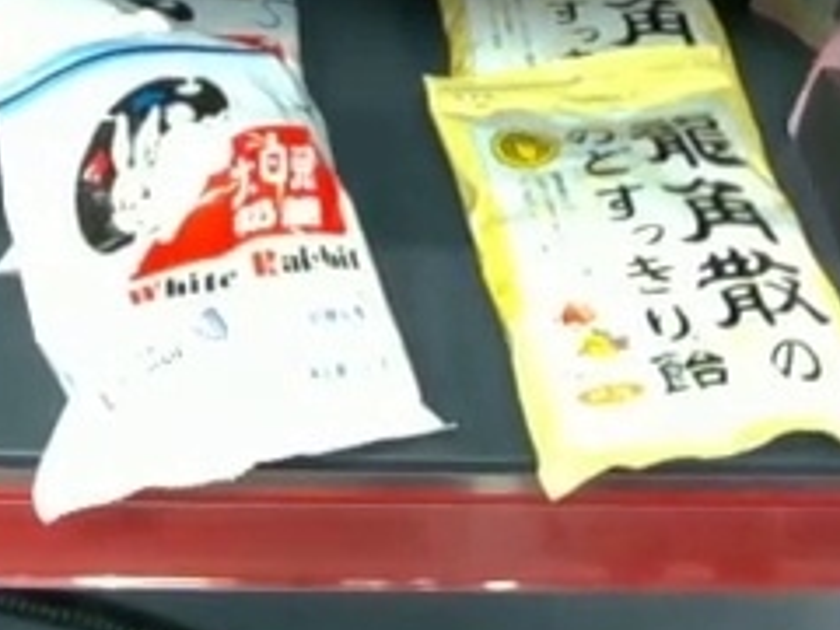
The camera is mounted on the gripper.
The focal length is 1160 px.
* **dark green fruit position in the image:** not in the image
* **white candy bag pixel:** <180, 204>
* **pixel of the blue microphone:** blue microphone not visible
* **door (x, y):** no door in this image
